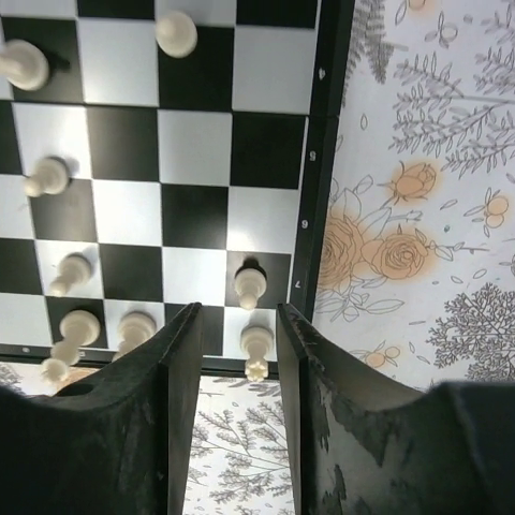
If you number the objects in this photo along a horizontal line so that the cream-white pawn at <49, 179> gets a larger number than the white pawn at <176, 29>, do you start counting from the left or right?
Right

Moving the white pawn at <176, 29> only sideways to close the gap with the cream-white pawn at <49, 179>, does it go right or left?
Left

